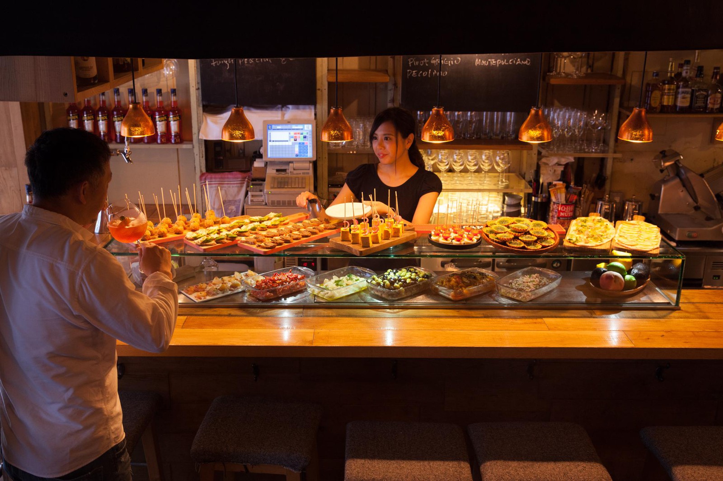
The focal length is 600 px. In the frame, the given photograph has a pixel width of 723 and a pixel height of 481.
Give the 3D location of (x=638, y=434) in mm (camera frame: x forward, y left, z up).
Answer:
(2758, -1270, -892)

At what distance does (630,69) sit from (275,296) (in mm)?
3824

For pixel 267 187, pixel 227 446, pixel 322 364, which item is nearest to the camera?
pixel 227 446

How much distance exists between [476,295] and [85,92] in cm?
189

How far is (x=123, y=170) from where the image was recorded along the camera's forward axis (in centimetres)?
543

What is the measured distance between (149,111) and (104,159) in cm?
347

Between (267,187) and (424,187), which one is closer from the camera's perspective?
(424,187)

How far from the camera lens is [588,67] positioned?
5.03 m

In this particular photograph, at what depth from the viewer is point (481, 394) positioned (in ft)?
8.78

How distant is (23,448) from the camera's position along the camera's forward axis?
1867 mm

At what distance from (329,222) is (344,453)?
1094 mm

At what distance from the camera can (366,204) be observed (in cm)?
312

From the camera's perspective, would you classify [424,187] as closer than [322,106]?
Yes

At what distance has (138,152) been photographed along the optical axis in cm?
540

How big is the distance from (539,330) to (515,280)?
36 cm

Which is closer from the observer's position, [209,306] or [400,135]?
[209,306]

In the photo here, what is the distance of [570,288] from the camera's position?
2803mm

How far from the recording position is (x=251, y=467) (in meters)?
2.20

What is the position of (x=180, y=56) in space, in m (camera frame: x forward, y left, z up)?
(0.85, 0.26, 0.26)

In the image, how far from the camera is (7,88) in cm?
228

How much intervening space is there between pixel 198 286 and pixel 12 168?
9.05ft

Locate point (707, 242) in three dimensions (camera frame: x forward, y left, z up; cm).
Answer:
(443, -255, -1)

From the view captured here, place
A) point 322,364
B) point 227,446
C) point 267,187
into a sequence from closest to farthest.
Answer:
point 227,446
point 322,364
point 267,187
